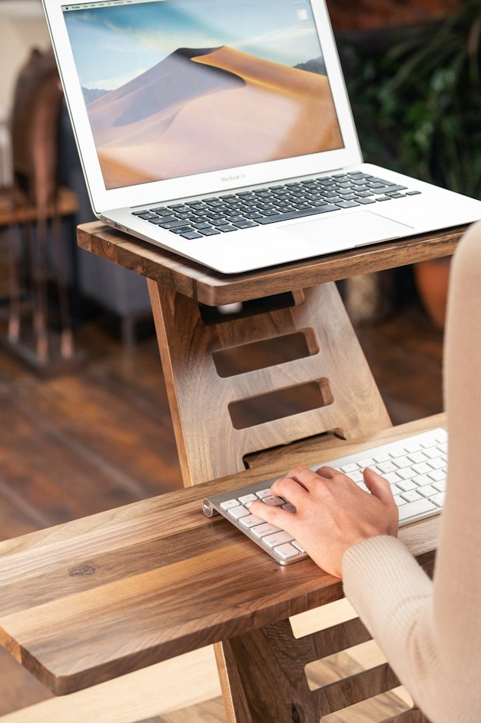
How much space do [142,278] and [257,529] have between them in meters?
2.91

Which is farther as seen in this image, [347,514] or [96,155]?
[96,155]

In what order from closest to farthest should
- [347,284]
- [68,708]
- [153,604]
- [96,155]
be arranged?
[153,604]
[96,155]
[68,708]
[347,284]

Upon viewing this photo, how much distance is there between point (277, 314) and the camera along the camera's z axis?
1.50m

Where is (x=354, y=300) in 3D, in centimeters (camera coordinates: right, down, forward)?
(38, -21, 417)

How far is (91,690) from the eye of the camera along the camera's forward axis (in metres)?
2.07

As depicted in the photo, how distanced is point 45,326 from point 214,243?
311 cm

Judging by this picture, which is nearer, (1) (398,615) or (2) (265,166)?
(1) (398,615)

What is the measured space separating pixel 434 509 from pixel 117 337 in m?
2.97

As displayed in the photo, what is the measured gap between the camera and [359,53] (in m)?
3.94

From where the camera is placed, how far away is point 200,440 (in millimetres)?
1417

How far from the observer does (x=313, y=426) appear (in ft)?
4.93

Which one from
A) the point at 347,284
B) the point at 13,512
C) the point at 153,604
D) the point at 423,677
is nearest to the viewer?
the point at 423,677

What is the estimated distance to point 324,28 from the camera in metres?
1.41

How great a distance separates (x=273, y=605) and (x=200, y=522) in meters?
0.19

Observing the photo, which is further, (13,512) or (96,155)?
(13,512)

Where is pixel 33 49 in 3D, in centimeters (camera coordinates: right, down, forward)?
(-59, -89, 358)

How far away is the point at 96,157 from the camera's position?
1.27m

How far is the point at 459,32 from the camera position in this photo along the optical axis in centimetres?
390

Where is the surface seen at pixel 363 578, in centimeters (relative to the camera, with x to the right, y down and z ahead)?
(10, 17, 98)

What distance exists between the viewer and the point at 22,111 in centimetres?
361

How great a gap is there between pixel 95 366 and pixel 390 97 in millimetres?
1241

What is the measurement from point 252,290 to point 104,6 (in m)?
0.37
